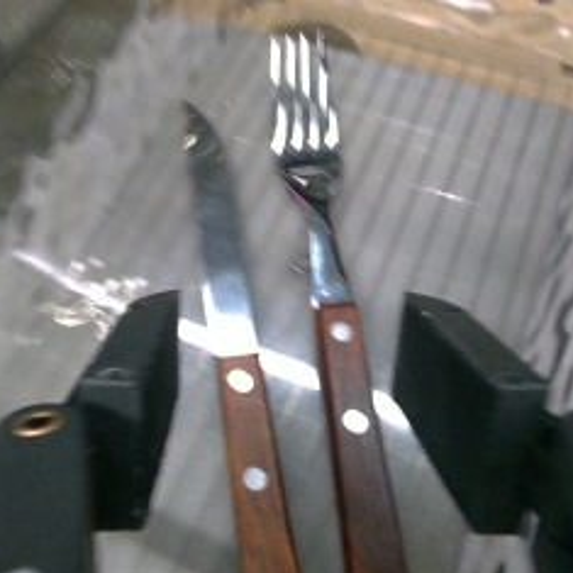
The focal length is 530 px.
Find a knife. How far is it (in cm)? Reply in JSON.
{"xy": [257, 481], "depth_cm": 14.0}
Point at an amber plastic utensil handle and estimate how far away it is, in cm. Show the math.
Pixel: (371, 532)
Opposite edges: (332, 449), (380, 442)
Size in pixels = √((380 − 332)² + (449 − 442)²) = 49 px
Physical size ≈ 1.3 cm
Distance = focal length × physical size / size in pixels = 530 × 1.3 / 49 = 14.1 cm
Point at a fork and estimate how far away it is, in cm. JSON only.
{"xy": [306, 132], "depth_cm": 20.5}
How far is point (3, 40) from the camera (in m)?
0.165
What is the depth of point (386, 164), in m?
0.197
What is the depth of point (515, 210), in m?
0.186
